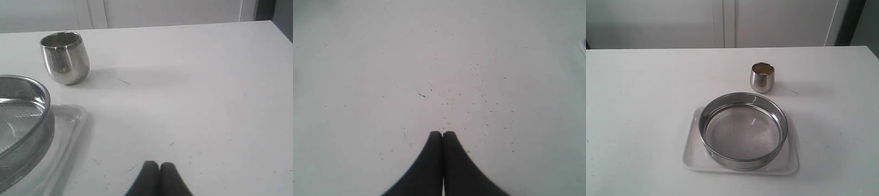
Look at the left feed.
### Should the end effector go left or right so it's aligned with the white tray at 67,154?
Left.

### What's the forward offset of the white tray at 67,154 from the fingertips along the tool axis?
0.215 m.

